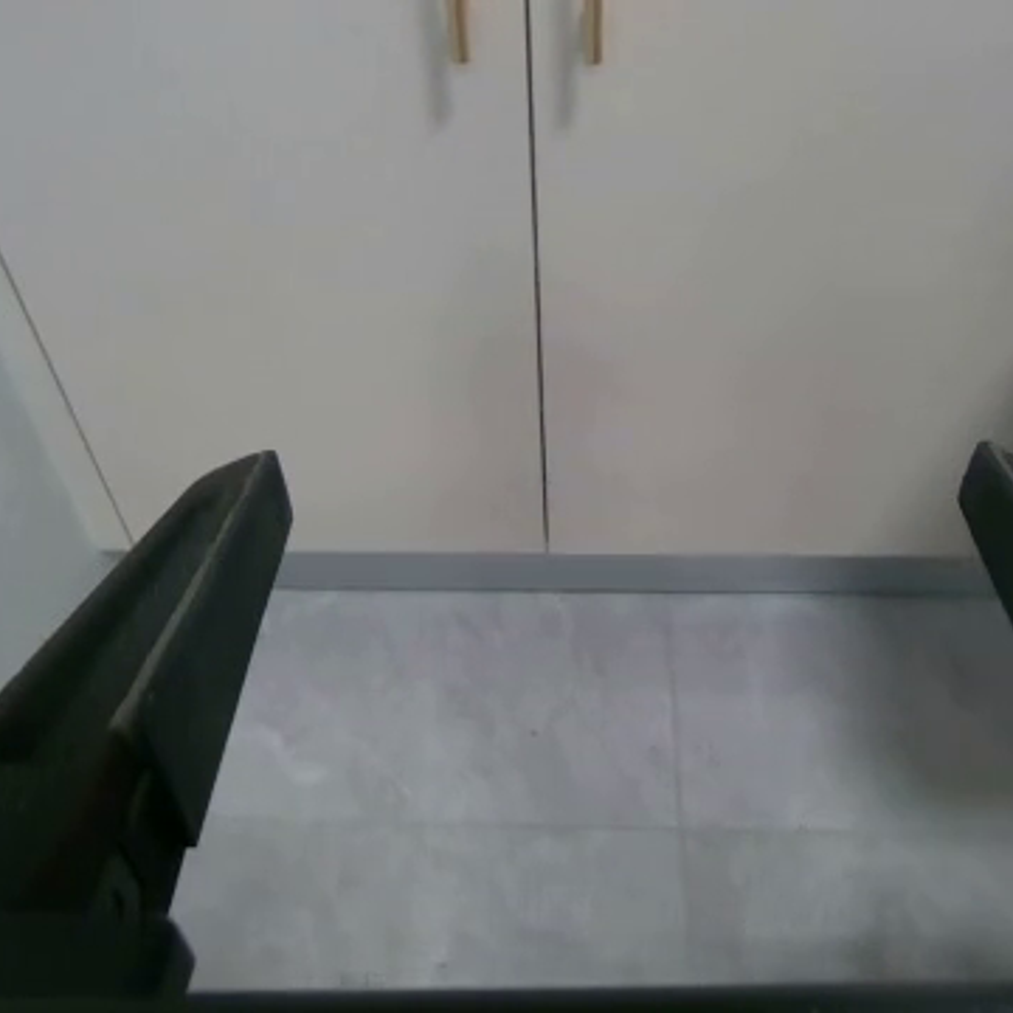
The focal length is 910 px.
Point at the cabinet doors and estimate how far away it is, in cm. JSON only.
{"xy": [507, 229], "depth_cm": 67.6}
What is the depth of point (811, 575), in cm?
101.5
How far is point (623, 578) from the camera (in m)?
1.028
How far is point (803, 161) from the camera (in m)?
0.638
